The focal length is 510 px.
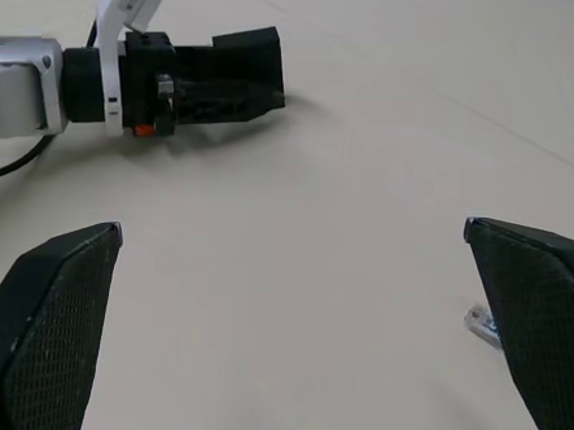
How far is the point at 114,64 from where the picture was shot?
11.36 inches

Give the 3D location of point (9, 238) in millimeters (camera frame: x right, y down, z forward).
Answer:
(-164, 15, 291)

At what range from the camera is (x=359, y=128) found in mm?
347

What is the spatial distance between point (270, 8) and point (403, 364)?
0.36m

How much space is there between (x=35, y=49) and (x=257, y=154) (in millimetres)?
149

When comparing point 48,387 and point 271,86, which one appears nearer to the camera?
point 48,387

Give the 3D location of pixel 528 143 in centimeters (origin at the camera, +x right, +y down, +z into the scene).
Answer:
(14.9, -4.5, 32.8)

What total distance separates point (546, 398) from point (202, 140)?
0.954ft

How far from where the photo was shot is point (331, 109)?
0.36 metres

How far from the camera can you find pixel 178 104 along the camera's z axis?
0.30 metres

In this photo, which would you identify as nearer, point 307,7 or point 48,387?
point 48,387

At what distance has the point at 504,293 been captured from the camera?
0.10 meters

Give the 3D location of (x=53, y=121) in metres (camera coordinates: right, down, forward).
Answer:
(-0.143, -0.058, 0.300)

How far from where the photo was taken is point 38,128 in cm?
30.1

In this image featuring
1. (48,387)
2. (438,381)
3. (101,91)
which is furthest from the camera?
(101,91)

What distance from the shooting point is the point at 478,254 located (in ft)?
0.34

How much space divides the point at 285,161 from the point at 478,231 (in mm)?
230

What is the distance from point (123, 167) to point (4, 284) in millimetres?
272

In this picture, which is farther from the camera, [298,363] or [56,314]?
[298,363]

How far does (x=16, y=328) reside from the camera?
0.06m

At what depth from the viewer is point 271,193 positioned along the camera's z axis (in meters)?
0.31

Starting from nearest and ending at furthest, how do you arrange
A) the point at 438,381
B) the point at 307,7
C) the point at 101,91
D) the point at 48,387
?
1. the point at 48,387
2. the point at 438,381
3. the point at 101,91
4. the point at 307,7

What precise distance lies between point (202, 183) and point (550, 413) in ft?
0.85
